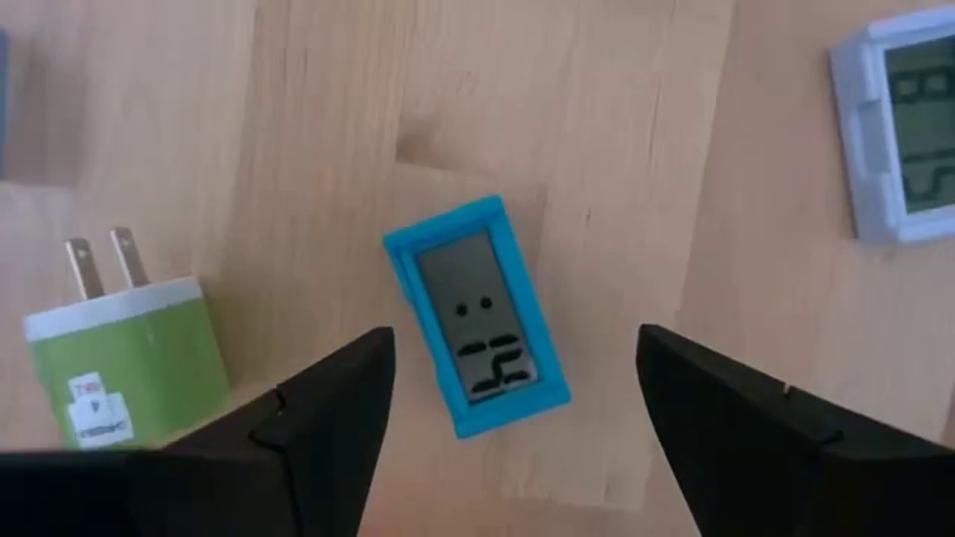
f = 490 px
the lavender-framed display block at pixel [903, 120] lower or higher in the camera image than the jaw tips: higher
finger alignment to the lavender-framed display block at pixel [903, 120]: right 0.112 meters and up 0.047 meters
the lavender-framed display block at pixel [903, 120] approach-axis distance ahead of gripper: 0.048 meters
